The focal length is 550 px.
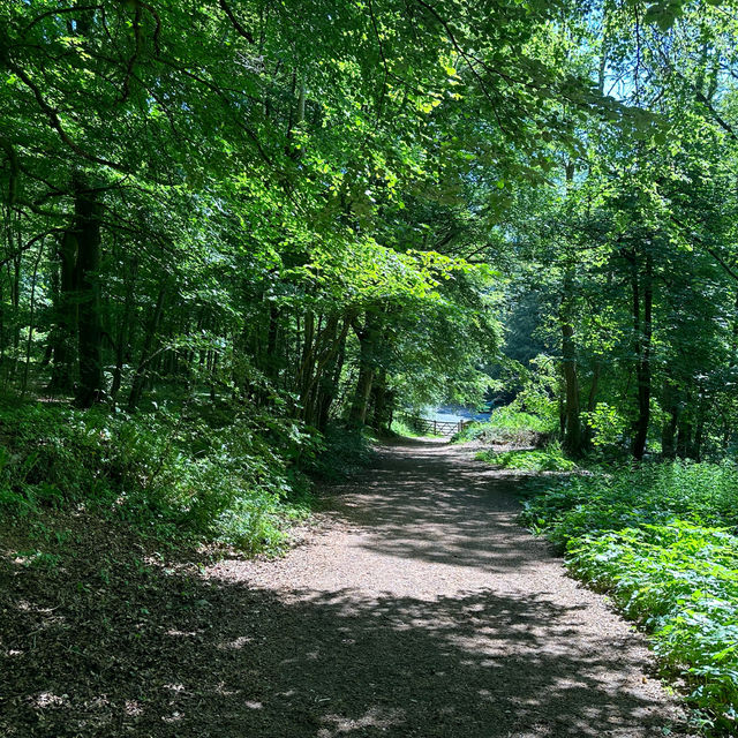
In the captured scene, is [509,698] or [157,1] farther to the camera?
[157,1]

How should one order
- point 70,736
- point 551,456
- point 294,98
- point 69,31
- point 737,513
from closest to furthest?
1. point 70,736
2. point 69,31
3. point 737,513
4. point 294,98
5. point 551,456

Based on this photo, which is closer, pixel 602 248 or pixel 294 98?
pixel 294 98

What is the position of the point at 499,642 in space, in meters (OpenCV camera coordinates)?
(1.04, 2.17, 4.36)

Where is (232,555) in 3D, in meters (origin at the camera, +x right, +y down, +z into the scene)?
(-1.46, 2.00, 5.89)

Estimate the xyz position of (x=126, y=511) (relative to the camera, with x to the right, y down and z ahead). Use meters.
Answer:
(-2.40, 1.41, 5.45)

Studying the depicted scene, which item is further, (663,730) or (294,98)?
(294,98)

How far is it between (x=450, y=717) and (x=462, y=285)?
12750 millimetres

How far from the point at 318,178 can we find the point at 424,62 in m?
2.30

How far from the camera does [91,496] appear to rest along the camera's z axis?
5312mm

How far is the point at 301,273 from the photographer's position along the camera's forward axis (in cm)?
840

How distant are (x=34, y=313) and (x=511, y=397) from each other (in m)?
55.0

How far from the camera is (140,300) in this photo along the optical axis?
8539mm

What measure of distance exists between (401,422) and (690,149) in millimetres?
31556

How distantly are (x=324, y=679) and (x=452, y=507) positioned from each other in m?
7.31

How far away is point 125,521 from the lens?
17.4 ft

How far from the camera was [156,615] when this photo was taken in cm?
400

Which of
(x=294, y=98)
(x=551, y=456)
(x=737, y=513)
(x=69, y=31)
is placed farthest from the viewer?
(x=551, y=456)

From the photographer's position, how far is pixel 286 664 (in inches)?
148

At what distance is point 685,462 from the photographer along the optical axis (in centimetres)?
1269

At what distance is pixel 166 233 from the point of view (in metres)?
6.53

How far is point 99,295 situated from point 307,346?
14.4 ft

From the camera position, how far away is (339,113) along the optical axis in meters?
8.38
